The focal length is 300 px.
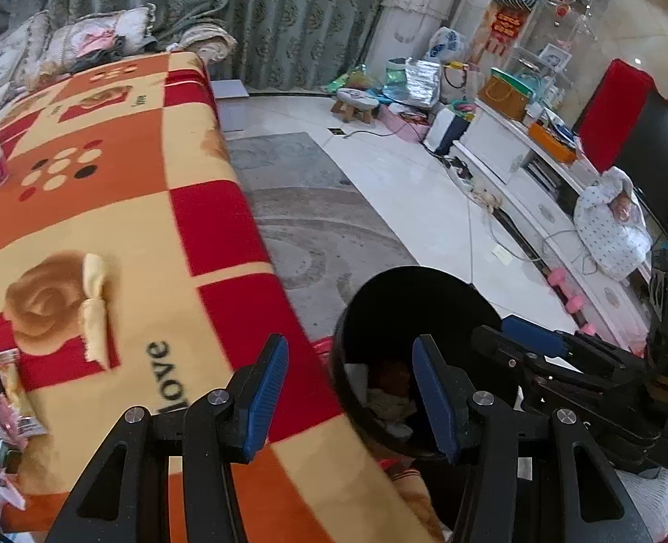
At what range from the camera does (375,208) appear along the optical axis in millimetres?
1146

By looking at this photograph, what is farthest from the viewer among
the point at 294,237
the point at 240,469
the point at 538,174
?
the point at 538,174

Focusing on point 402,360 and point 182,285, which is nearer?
point 182,285

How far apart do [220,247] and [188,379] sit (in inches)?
4.70

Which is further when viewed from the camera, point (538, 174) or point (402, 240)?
point (538, 174)

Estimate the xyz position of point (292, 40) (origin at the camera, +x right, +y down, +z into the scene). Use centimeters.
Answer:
(-30.5, -154.3, 152.3)

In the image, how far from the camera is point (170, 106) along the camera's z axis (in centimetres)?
39.9

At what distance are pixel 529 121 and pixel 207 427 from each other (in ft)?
5.511

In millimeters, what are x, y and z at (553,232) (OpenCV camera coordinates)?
(1062, -190, 1141)

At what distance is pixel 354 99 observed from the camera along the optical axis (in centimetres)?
153.2

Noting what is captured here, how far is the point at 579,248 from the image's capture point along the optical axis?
1.022 meters

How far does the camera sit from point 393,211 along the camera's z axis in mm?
1165

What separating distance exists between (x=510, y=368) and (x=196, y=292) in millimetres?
230

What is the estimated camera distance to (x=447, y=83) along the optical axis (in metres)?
1.509

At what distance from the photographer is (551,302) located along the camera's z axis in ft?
3.569

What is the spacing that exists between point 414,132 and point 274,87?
102.2 centimetres

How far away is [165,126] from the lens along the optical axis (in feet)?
1.172

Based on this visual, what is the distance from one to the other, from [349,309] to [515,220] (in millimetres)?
1434

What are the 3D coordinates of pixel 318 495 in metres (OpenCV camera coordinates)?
(-0.012, 0.142, 0.149)

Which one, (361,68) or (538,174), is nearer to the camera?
(538,174)

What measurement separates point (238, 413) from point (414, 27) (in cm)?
233.1

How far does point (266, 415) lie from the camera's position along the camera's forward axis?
0.278 ft

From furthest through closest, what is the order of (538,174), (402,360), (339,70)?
(339,70), (538,174), (402,360)
